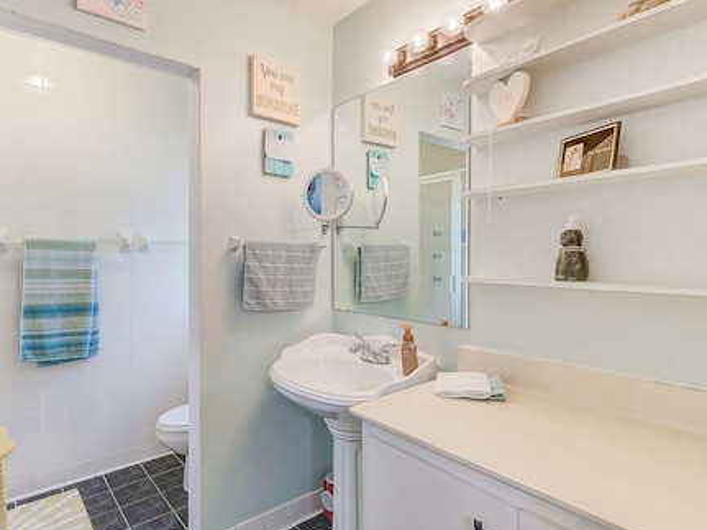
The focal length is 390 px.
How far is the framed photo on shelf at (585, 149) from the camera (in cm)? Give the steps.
Edges: (559, 149), (619, 149)
Physical span ≈ 17.2 cm
Apparent span = 619 - 559 = 60 px
Depth = focal length * physical span / apparent span = 390 * 17.2 / 60 = 111.8 cm
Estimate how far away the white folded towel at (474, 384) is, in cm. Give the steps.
Edges: (433, 385), (505, 388)
Physical span ≈ 22.9 cm
Apparent span = sqrt((505 - 433)^2 + (388 - 385)^2) = 72 px
Depth = focal length * physical span / apparent span = 390 * 22.9 / 72 = 124.0 cm
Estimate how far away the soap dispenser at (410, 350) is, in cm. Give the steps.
Edges: (408, 325), (409, 375)
Physical span ≈ 19.2 cm
Apparent span = sqrt((409 - 408)^2 + (375 - 325)^2) = 50 px
Depth = focal length * physical span / apparent span = 390 * 19.2 / 50 = 149.8 cm
